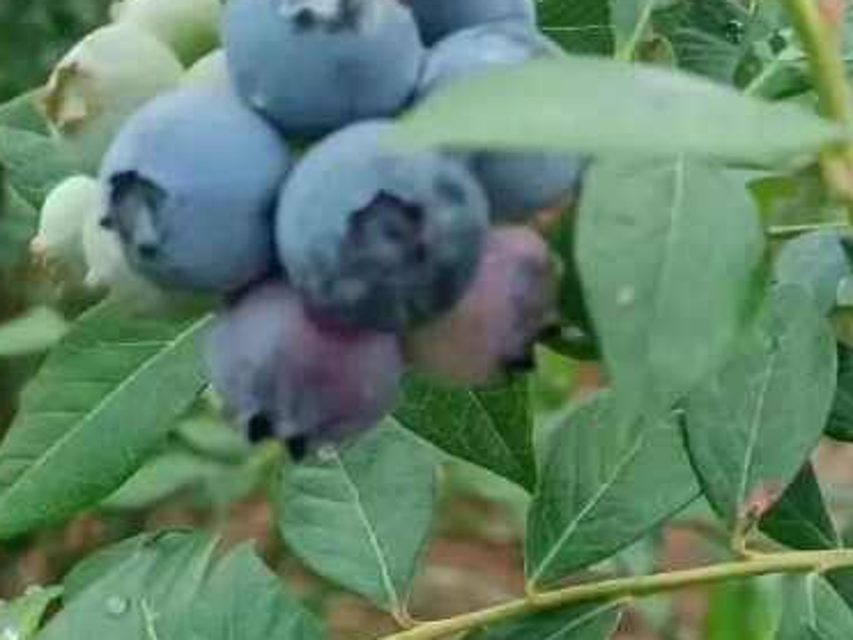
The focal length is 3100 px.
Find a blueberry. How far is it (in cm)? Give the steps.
Location: (380, 229)
Endpoints: (281, 206), (481, 254)
Apparent size = √((481 − 281)² + (254 − 206)²) = 206 px
True size ≈ 1.6 cm
Depth = focal length × true size / apparent size = 3100 × 1.6 / 206 = 24.1 cm
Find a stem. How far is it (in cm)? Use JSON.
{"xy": [821, 61], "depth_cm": 23.9}
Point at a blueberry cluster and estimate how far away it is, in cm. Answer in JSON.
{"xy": [339, 183], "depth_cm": 23.3}
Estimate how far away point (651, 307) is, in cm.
23.8
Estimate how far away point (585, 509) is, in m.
0.33
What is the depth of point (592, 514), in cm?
33.1
